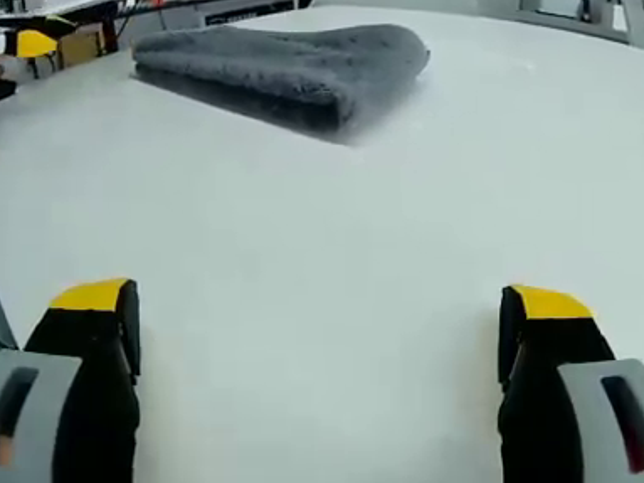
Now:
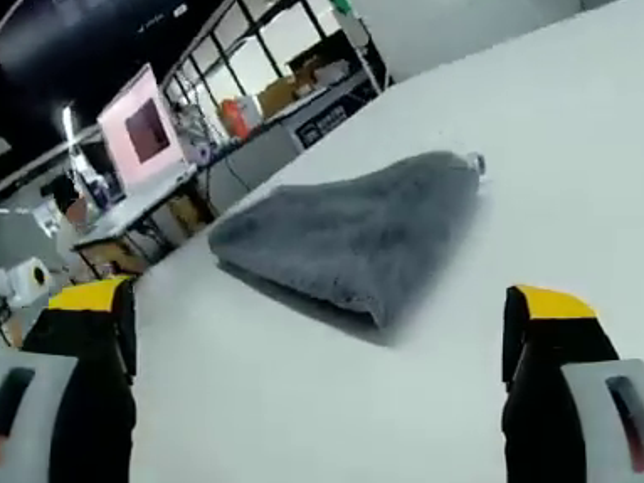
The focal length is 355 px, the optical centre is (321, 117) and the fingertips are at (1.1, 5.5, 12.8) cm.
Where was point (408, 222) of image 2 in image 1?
[373, 58]
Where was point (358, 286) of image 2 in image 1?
[326, 81]
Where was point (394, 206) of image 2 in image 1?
[355, 49]
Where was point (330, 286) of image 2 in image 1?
[291, 81]
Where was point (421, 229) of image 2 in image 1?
[386, 65]
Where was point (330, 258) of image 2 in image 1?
[287, 67]
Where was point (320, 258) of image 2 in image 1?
[276, 66]
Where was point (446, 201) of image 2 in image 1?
[407, 58]
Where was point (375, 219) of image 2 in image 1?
[336, 53]
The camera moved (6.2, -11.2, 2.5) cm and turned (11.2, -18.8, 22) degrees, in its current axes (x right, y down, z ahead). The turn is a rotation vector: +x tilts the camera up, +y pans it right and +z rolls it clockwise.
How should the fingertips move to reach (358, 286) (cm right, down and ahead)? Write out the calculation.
In image 1: (326, 81)
Lens distortion: too large to triangulate
Depth by eye ≈ 23.2 cm
Right of the camera ≈ 2.7 cm
Down from the camera ≈ 12.1 cm
From the fingertips = (right, down, depth) − fingertips = (2.7, 12.1, 23.2) − (1.1, 5.5, 12.8) = (1.6, 6.6, 10.4) cm
Between the fingers? no
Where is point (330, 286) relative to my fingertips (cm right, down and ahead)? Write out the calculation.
In image 1: (291, 81)
Lens distortion: too large to triangulate
Depth by eye ≈ 25.7 cm
Right of the camera ≈ 0.7 cm
Down from the camera ≈ 13.3 cm
From the fingertips = (right, down, depth) − fingertips = (0.7, 13.3, 25.7) − (1.1, 5.5, 12.8) = (-0.4, 7.8, 12.9) cm
Between the fingers? no
